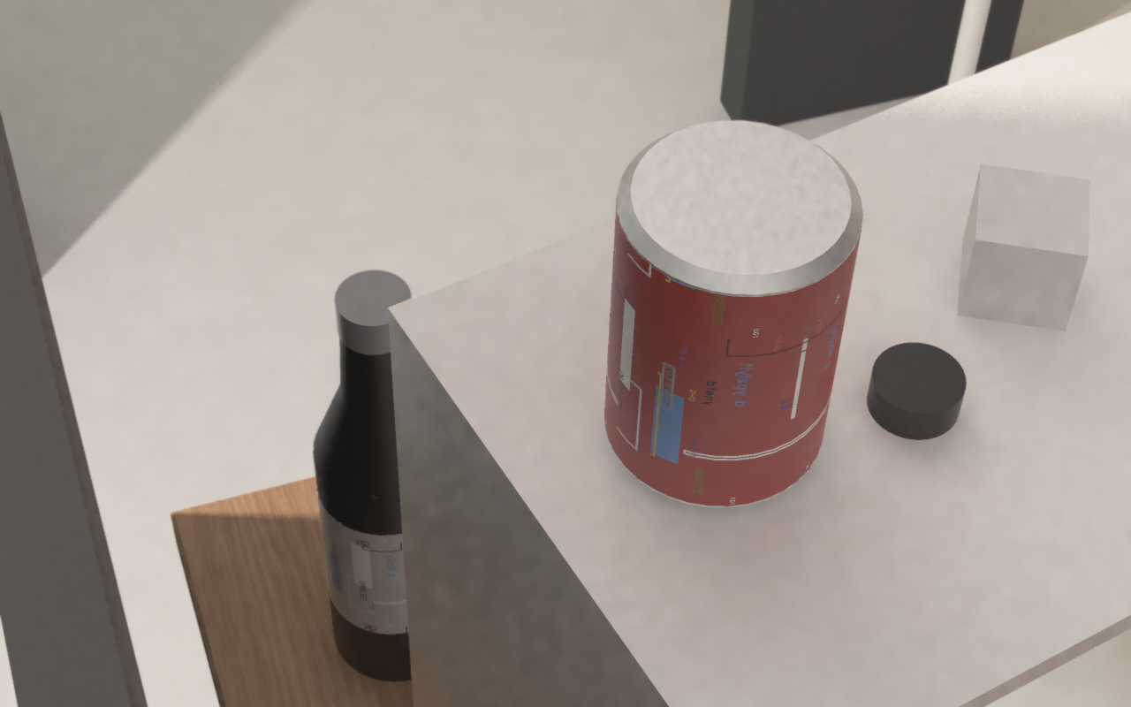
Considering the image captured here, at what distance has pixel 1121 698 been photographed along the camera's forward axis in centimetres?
94.5

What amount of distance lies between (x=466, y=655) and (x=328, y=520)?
0.10m

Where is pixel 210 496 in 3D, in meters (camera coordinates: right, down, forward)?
(-0.378, 0.152, 2.180)

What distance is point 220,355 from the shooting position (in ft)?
7.58

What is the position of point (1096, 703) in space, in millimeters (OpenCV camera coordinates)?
(245, 161, 944)

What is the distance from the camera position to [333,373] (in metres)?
2.30

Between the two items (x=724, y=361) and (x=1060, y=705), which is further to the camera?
(x=1060, y=705)

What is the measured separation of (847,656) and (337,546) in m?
0.31

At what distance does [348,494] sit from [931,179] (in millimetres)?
272

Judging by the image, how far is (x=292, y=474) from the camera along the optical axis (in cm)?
220.2

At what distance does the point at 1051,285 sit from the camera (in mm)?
712

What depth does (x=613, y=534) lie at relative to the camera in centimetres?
66.4

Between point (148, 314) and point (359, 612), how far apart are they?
1.49 meters

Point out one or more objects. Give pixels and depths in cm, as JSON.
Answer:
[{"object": "cap", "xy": [915, 391], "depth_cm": 68.9}, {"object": "can", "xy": [727, 309], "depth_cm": 59.6}]

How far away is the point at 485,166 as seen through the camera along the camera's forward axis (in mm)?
2523

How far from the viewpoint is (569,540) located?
0.66 metres

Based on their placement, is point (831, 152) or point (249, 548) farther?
point (249, 548)

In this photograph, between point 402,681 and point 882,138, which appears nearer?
point 882,138
